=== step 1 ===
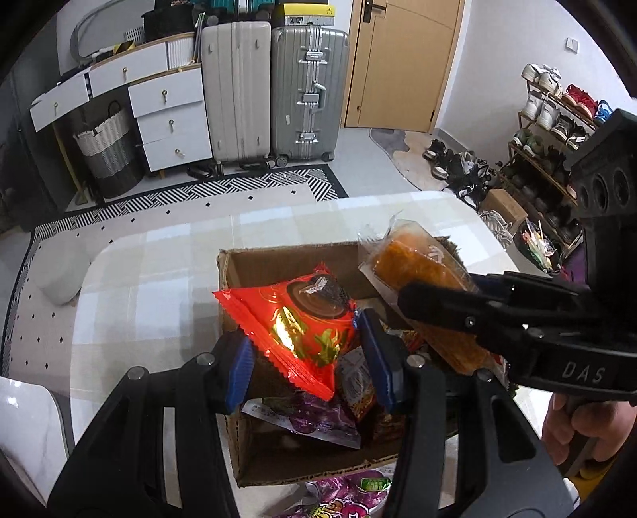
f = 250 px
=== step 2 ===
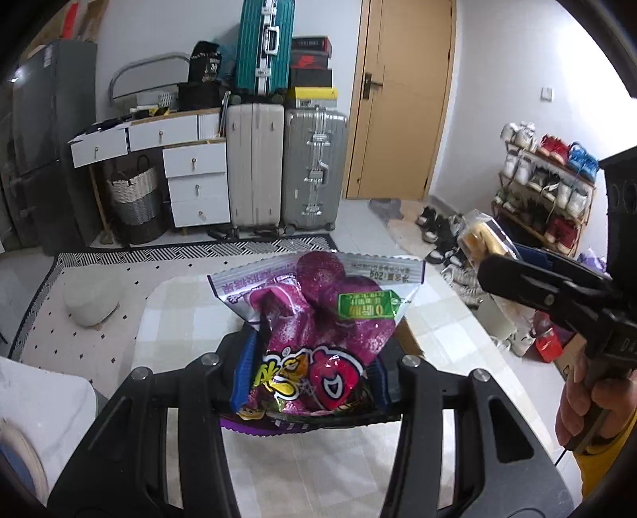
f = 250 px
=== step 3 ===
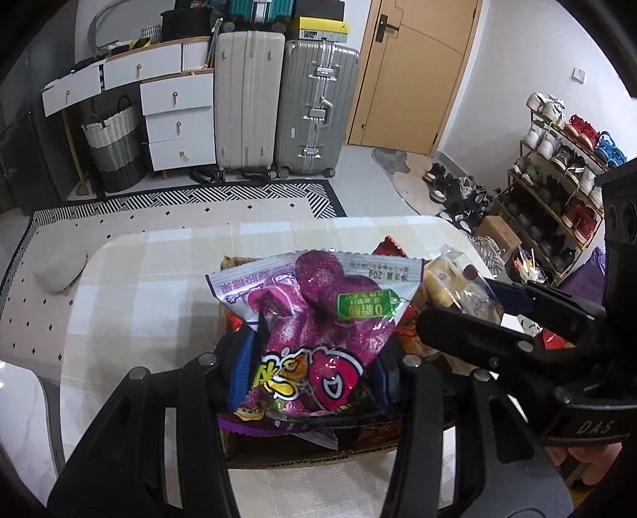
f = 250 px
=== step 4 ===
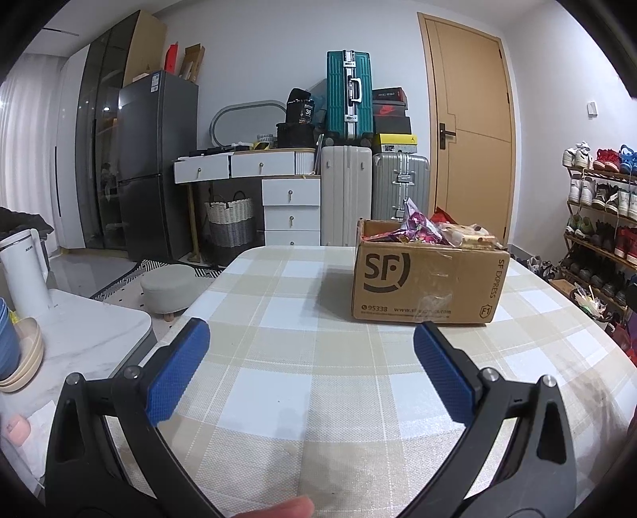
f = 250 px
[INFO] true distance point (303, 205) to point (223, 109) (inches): 52.2
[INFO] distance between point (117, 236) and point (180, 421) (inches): 105.4
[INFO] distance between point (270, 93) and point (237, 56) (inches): 24.1
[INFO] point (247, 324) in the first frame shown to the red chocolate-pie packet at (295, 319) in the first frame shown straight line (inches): 0.7
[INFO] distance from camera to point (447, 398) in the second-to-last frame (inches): 2.5
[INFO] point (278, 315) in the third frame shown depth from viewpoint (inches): 3.8
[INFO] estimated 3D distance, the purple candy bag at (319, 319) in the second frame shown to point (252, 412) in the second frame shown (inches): 2.1
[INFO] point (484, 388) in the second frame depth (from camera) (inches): 2.4
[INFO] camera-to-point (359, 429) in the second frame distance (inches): 12.4
